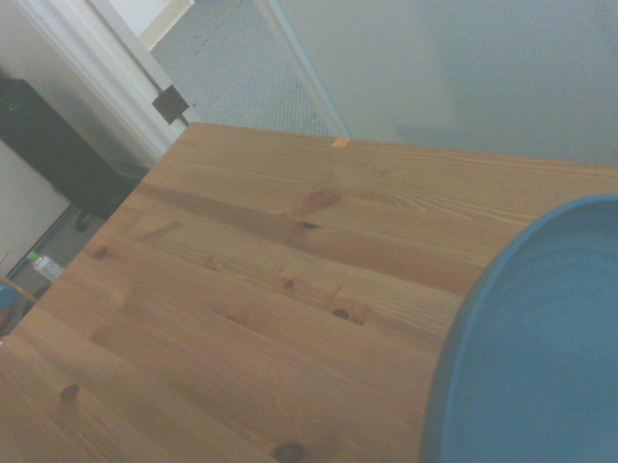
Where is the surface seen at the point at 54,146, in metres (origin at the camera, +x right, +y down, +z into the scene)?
(-0.850, -0.315, 1.990)

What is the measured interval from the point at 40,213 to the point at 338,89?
5.360 feet

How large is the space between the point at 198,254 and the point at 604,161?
65.3 cm

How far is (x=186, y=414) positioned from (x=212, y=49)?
2.51m

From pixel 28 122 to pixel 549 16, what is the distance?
1.65 metres

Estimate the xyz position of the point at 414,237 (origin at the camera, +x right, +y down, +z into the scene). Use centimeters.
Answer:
(10.7, -0.1, 57.7)

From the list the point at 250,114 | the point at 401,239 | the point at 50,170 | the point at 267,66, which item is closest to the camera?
the point at 401,239

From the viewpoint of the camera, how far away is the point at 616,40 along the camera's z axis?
74.6 cm

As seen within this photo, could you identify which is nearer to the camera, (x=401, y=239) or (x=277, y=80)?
(x=401, y=239)

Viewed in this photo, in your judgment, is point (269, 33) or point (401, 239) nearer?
point (401, 239)

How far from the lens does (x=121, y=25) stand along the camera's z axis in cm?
185.8

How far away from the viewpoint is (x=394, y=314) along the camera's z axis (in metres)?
0.53

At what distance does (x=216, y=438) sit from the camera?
53.3 cm

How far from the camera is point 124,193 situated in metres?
2.25

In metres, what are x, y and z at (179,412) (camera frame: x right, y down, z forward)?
(-0.124, 0.169, 0.572)

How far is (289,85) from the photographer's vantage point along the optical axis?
229.2 centimetres

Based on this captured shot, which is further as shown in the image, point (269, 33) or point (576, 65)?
point (269, 33)

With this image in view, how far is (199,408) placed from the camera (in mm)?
564

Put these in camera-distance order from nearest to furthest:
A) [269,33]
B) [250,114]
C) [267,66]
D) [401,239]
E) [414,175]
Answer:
[401,239] → [414,175] → [250,114] → [267,66] → [269,33]

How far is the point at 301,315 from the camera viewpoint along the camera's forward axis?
579 millimetres

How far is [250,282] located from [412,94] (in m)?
0.57

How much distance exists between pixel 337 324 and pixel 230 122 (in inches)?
73.56

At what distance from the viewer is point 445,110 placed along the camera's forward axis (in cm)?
103.4
